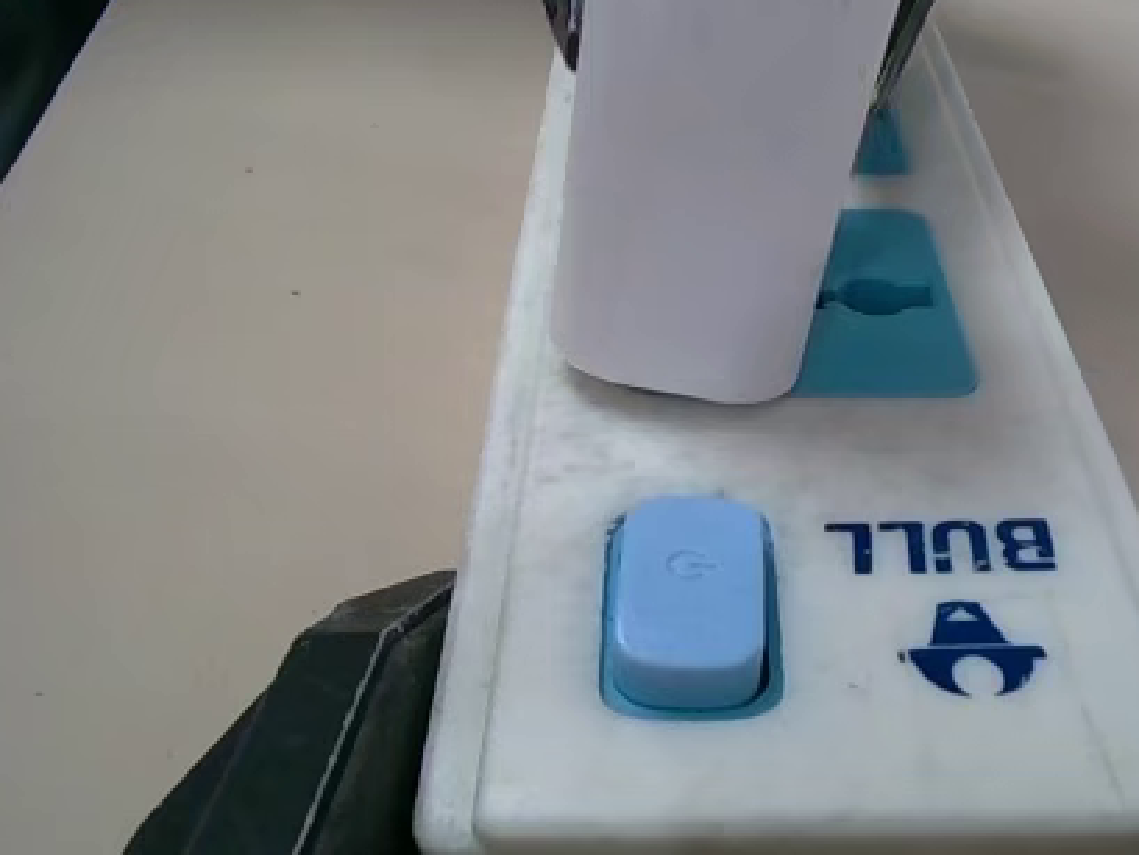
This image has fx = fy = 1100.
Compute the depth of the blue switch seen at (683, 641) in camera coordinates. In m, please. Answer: Depth: 0.072 metres.
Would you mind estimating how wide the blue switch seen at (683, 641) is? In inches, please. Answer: Something like 0.4 inches.
